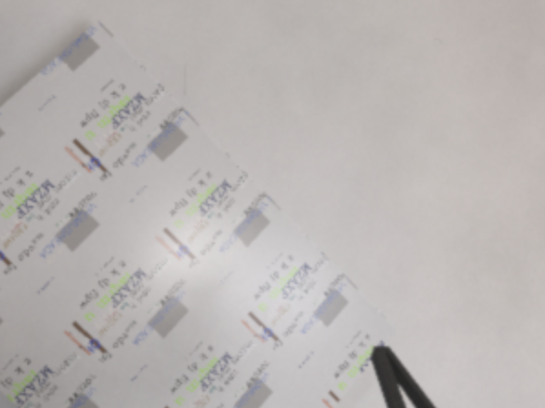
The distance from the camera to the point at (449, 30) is 0.301 m.
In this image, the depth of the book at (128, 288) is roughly 0.224 m.
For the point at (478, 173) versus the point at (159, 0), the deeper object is the point at (478, 173).
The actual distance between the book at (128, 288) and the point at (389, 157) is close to 0.155 m.
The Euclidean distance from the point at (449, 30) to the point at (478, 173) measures 0.083 m.
